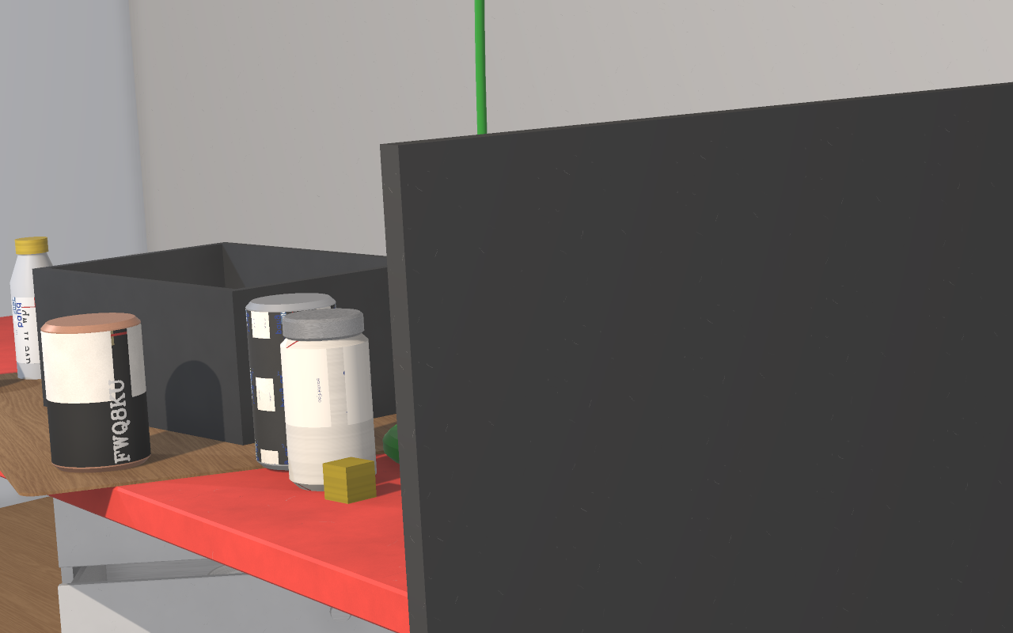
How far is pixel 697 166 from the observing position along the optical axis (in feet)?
4.655

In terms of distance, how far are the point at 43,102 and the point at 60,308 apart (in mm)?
3688

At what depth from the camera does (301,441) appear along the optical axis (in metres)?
1.662

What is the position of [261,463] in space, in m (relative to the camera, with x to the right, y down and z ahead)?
(-0.179, 0.107, 1.743)

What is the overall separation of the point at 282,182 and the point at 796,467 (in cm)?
406.2

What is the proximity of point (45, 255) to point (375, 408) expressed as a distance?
452 mm

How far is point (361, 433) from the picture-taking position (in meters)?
1.665

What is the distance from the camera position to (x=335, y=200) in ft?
17.556

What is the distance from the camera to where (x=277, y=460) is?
173.1 cm

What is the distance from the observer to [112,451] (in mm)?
1760

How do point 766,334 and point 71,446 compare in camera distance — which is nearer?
point 766,334

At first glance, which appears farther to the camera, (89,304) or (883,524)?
(89,304)

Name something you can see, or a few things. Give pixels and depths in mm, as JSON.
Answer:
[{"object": "jar", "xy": [326, 392], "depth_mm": 1650}]

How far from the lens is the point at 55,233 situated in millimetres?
5650

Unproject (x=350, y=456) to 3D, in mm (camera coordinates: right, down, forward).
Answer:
(-108, 97, 1661)

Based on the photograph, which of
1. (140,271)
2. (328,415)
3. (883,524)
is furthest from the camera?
(140,271)

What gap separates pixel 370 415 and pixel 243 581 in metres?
1.321

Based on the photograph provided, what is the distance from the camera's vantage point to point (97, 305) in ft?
6.467
